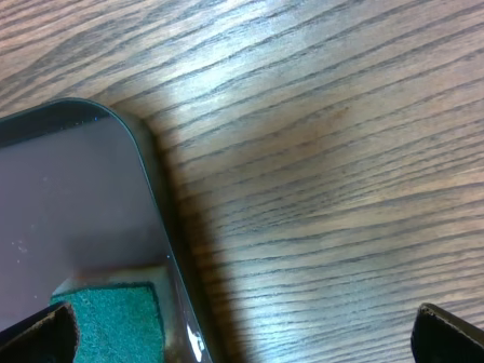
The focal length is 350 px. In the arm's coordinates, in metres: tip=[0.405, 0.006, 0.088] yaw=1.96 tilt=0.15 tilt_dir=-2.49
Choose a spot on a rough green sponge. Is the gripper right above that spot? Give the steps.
Rough green sponge: pixel (120, 357)
Going straight down, the gripper lands at: (251, 209)
Offset right in the picture ~ -0.066 m
Offset up in the picture ~ -0.070 m
Picture right, in the arm's axes = (cos(yaw), sin(yaw)) = (cos(1.96), sin(1.96)) = (-0.379, 0.925)
Picture up, in the arm's axes = (-sin(yaw), cos(yaw)) = (-0.925, -0.379)
Move = offset right * picture right + offset up * picture up = -0.066 * (-0.379, 0.925) + (-0.070) * (-0.925, -0.379) = (0.090, -0.035) m
New position = tip + move = (0.405, 0.006) + (0.090, -0.035) = (0.495, -0.029) m
Length of the move = sqrt(0.090**2 + (-0.035)**2) = 0.097 m
Lined up (within 0.02 m)? 0.097 >= 0.02, so no
